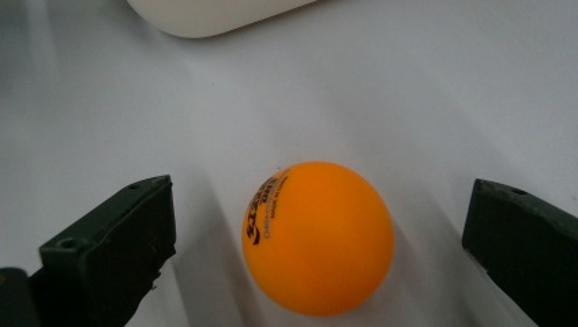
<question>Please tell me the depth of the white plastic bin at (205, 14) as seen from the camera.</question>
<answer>approx. 12.6 cm</answer>
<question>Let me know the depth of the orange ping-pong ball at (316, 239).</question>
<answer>approx. 6.5 cm</answer>
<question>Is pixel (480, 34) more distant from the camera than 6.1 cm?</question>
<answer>yep</answer>
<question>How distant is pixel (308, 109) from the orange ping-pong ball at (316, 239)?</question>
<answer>approx. 7.2 cm</answer>
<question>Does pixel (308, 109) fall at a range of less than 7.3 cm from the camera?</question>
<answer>nope</answer>
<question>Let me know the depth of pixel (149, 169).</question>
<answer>approx. 11.5 cm</answer>
